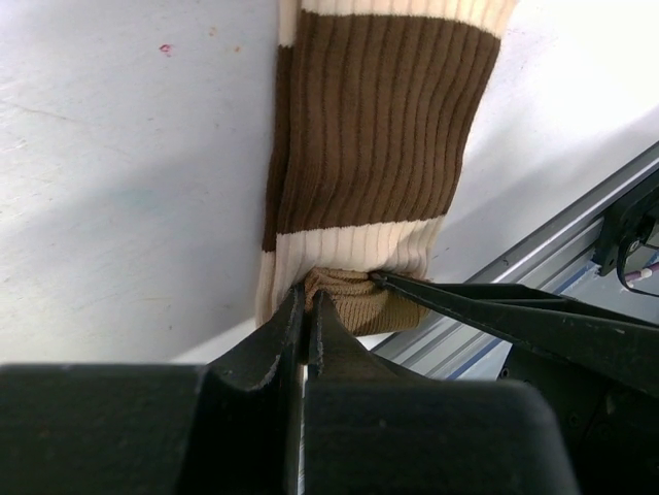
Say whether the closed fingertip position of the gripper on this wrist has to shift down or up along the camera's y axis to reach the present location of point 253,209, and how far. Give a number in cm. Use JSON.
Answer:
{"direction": "up", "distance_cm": 3.0}

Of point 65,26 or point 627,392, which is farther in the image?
point 627,392

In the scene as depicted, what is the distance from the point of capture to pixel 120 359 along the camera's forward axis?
0.129m

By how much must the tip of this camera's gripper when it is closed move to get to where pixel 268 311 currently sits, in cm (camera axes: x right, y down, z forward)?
(-1.6, 0.5, 0.1)

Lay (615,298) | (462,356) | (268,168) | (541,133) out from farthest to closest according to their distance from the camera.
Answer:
1. (615,298)
2. (462,356)
3. (541,133)
4. (268,168)

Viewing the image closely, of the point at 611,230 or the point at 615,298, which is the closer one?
the point at 611,230

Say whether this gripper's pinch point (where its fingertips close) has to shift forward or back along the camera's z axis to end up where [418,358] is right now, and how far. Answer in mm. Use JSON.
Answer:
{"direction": "forward", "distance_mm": 87}

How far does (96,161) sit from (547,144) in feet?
0.655

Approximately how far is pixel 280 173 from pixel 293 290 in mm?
41

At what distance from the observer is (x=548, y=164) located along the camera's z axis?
0.212 metres

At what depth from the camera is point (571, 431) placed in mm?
143

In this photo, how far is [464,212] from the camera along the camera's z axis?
19.2 centimetres

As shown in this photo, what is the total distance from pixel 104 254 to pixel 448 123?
0.400 ft

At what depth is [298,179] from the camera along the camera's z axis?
0.127m

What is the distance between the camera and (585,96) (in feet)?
0.650

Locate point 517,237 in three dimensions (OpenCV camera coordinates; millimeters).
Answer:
(111, -7, 234)

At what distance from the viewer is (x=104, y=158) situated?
3.85 inches

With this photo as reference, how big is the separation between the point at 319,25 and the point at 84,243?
85 mm

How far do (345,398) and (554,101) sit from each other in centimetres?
20.3

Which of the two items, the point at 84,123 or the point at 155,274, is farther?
the point at 155,274

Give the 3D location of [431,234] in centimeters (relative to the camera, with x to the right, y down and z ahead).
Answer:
(4.5, -0.7, 17.4)

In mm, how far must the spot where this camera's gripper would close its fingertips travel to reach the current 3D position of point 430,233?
61

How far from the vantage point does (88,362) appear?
0.126 meters

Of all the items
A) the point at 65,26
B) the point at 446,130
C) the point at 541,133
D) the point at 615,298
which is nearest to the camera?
the point at 65,26

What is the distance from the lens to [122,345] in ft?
0.414

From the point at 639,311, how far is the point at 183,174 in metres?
0.580

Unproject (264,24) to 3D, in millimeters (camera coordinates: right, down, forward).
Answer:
(-16, -58, 102)
